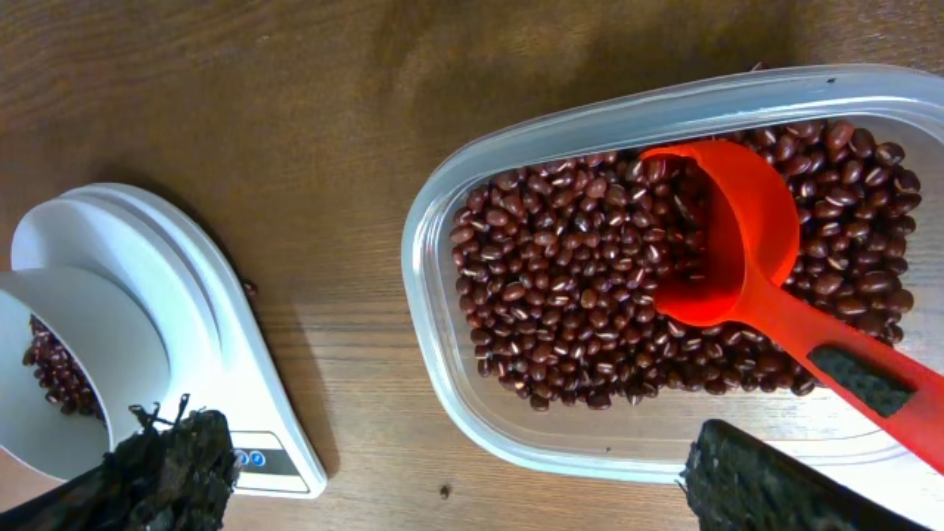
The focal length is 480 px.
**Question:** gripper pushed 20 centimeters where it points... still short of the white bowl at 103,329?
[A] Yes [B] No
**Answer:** B

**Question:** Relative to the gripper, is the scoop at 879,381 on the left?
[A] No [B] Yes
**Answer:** A

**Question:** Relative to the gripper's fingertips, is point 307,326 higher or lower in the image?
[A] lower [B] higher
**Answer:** B

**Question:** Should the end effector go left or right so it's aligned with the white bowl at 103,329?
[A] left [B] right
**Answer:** A

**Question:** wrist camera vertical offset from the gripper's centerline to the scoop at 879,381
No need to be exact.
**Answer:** up by 1 centimeter

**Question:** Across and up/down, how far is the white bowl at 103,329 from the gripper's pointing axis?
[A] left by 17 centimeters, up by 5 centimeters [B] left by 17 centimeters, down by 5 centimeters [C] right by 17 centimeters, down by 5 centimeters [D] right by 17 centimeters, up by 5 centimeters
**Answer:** B

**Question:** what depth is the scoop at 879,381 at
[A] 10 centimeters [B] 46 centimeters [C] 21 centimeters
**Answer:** A

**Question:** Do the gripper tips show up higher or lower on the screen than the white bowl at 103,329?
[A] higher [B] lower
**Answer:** B

